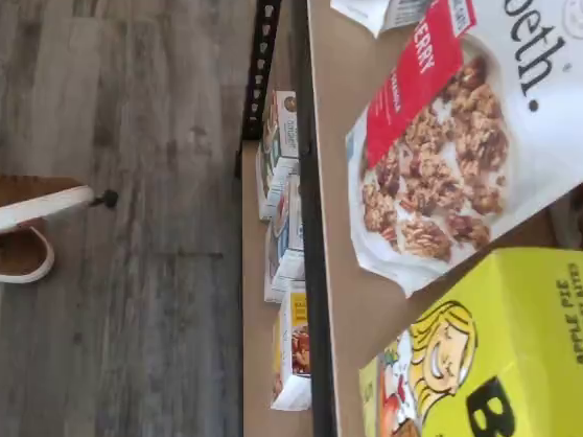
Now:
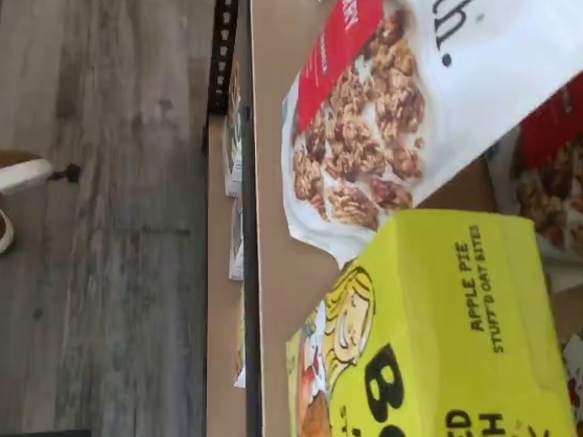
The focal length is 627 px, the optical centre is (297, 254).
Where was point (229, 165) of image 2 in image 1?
[264, 190]
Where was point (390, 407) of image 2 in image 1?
[499, 436]
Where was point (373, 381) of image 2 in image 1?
[478, 411]
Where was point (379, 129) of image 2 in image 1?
[459, 167]
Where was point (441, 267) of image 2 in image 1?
[544, 303]
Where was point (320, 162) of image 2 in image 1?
[393, 197]
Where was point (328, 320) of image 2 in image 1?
[415, 350]
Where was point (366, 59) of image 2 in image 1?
[445, 101]
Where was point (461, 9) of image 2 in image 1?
[546, 58]
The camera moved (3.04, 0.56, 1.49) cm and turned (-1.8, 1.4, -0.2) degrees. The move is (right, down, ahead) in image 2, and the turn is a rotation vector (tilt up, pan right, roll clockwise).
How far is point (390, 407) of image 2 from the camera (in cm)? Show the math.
Match in image 1: (499, 436)
Lens distortion: small
Without the rotation = (499, 436) rotated by (1.8, -1.4, 0.2) degrees = (480, 414)
Parallax in x = 480 - 390 = 90 px
Pixels from centre = 480 - 297 = 183 px
Depth = (focal length * move right - pixels from centre * move ahead) / parallax = (627 * 3.04 - 183 * 1.49) / 90 = (1906.08 - 272.67) / 90 = 1633.41 / 90 = 18.1 cm
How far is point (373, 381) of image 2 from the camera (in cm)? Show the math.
Match in image 1: (478, 411)
Lens distortion: small
Without the rotation = (478, 411) rotated by (1.8, -1.4, 0.2) degrees = (460, 390)
Parallax in x = 460 - 373 = 87 px
Pixels from centre = 460 - 297 = 163 px
Depth = (focal length * move right - pixels from centre * move ahead) / parallax = (627 * 3.04 - 163 * 1.49) / 87 = (1906.08 - 242.87) / 87 = 1663.21 / 87 = 19.1 cm
